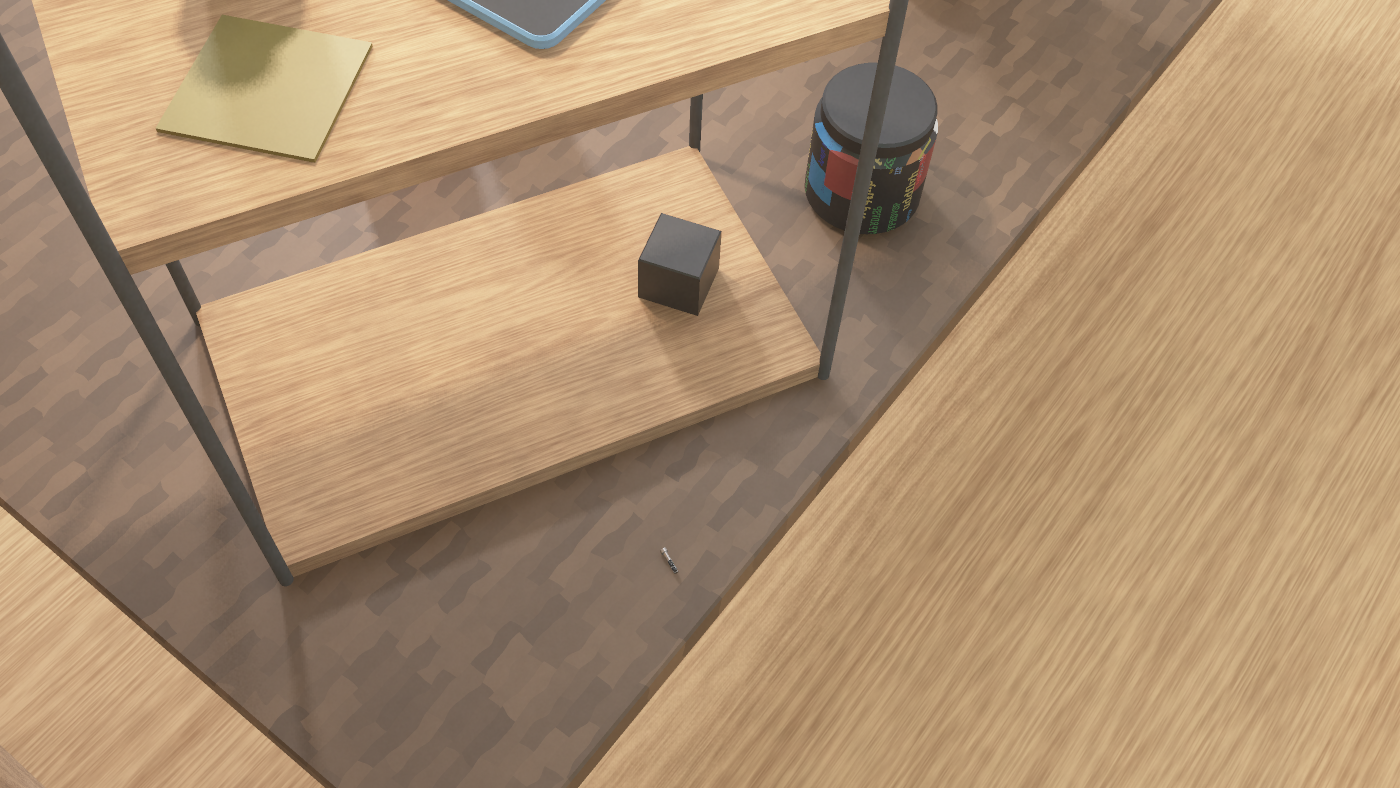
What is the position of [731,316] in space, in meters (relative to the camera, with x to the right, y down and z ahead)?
(0.022, -0.055, 0.959)

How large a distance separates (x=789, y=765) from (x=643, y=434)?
81.8 centimetres

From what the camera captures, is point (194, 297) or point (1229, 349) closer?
point (194, 297)

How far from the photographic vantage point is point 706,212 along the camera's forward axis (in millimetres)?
1007

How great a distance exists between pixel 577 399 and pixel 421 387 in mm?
106

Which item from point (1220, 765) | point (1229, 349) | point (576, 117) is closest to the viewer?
point (576, 117)

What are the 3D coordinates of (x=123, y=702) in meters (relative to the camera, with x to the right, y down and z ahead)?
(-0.686, 0.367, 1.617)

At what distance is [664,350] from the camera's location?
0.94 m

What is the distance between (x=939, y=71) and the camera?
43.91 inches

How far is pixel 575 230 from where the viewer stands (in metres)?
0.99

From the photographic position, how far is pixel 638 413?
0.91 m

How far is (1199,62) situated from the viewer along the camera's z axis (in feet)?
7.35

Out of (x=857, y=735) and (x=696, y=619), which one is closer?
(x=696, y=619)

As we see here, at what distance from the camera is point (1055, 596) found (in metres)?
1.73

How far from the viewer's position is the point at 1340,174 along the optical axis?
212.1 cm

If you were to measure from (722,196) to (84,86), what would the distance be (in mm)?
493

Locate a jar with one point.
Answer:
(893,155)

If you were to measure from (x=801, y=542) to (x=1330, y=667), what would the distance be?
2.207 ft
